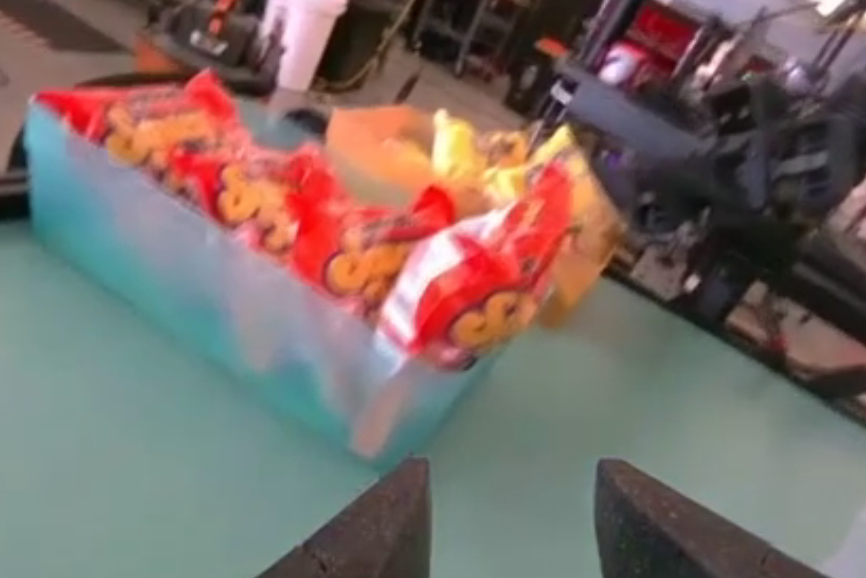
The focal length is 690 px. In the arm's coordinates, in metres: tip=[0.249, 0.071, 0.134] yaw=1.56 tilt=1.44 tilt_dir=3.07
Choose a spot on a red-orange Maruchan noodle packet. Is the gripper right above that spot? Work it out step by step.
Red-orange Maruchan noodle packet: pixel (468, 289)
Where the gripper would land: below the picture
Error right in the picture ≈ 0.011 m
Error up in the picture ≈ 0.175 m
Picture right, in the arm's axes = (cos(yaw), sin(yaw)) = (cos(1.56), sin(1.56)) = (0.011, 1.000)
Picture up, in the arm's axes = (-sin(yaw), cos(yaw)) = (-1.000, 0.011)
Move = error right · picture right + error up · picture up = 0.011 · (0.011, 1.000) + 0.175 · (-1.000, 0.011) = (-0.175, 0.013) m
Goal = tip + move = (0.249, 0.071) + (-0.175, 0.013) = (0.074, 0.084) m
Distance to move = √((-0.175)² + 0.013²) = 0.175 m
Lined up (within 0.02 m)? 0.175 ≥ 0.02, so no
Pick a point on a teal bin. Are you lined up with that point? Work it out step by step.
Teal bin: pixel (214, 291)
Where the gripper would land: below the picture
Error right in the picture ≈ -0.090 m
Error up in the picture ≈ 0.217 m
Picture right, in the arm's axes = (cos(yaw), sin(yaw)) = (cos(1.56), sin(1.56)) = (0.011, 1.000)
Picture up, in the arm's axes = (-sin(yaw), cos(yaw)) = (-1.000, 0.011)
Move = error right · picture right + error up · picture up = -0.090 · (0.011, 1.000) + 0.217 · (-1.000, 0.011) = (-0.218, -0.088) m
Goal = tip + move = (0.249, 0.071) + (-0.218, -0.088) = (0.031, -0.017) m
Distance to move = √((-0.218)² + (-0.088)²) = 0.235 m
Lined up (within 0.02 m)? 0.235 ≥ 0.02, so no
